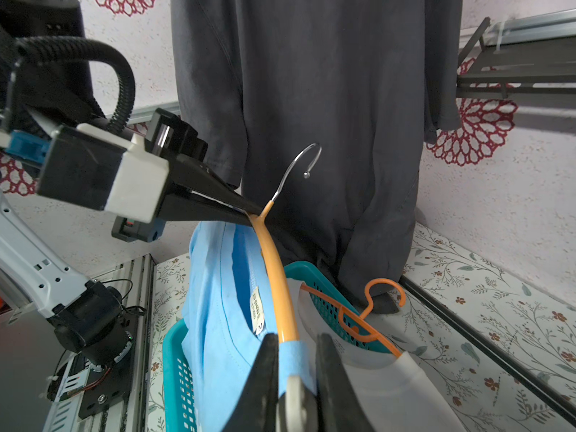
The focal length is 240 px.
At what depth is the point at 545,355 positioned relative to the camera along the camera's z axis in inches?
14.04

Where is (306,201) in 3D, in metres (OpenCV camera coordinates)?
(0.035, -0.025, 0.446)

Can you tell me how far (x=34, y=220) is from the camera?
615 millimetres

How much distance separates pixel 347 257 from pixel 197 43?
40.5 centimetres

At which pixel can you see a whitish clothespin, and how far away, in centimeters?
(294, 396), 6.5 centimeters

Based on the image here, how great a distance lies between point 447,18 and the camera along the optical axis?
341 mm

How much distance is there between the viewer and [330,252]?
1.622 ft

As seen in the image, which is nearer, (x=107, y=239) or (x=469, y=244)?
(x=469, y=244)

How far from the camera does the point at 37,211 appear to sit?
61.1cm

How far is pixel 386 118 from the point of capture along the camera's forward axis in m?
0.40

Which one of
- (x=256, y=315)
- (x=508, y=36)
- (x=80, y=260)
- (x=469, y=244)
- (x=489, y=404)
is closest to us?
(x=256, y=315)

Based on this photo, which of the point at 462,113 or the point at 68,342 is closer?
the point at 68,342

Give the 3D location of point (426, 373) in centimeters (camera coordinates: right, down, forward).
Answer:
(21.5, 22.6, 36.8)

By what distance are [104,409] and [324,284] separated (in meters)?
0.40

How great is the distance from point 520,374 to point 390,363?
0.23 m

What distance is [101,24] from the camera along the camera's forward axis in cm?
52.3

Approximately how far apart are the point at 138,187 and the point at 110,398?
46.3 centimetres

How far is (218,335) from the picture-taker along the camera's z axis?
0.625ft
